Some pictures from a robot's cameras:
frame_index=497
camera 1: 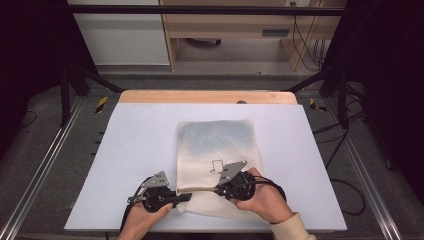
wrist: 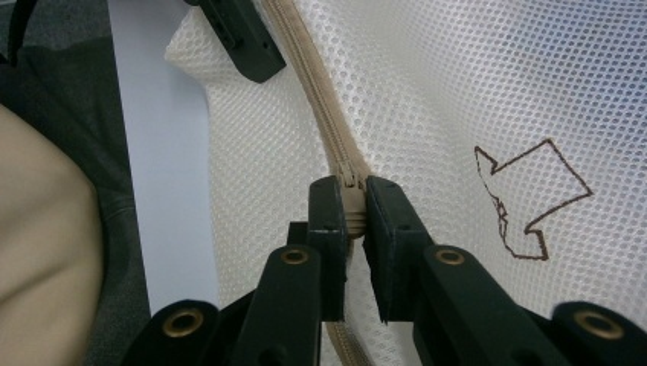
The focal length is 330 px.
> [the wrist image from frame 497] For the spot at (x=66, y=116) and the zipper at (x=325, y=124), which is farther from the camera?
the spot at (x=66, y=116)
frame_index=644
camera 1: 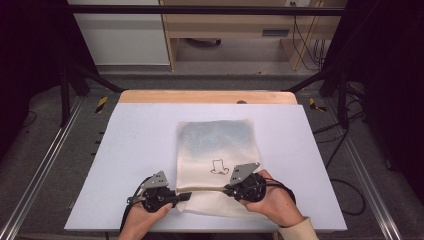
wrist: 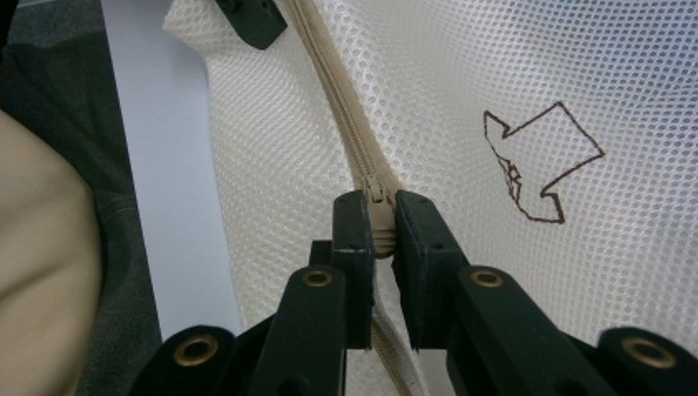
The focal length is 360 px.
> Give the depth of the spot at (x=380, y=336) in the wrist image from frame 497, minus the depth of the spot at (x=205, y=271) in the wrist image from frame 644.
-63 millimeters
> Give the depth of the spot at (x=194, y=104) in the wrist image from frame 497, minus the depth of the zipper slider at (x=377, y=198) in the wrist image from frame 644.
88 millimeters
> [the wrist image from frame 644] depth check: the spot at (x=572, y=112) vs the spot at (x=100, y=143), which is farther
the spot at (x=100, y=143)
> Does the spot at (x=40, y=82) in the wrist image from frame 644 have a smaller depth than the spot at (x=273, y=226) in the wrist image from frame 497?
no
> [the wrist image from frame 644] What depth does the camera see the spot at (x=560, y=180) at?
169 millimeters
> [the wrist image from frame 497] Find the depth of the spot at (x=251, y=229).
143 millimeters
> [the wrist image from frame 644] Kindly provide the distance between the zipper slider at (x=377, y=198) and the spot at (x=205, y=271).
93 millimeters
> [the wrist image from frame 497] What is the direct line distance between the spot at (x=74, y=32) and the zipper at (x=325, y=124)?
335 millimeters
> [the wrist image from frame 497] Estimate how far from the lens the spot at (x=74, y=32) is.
314 millimeters
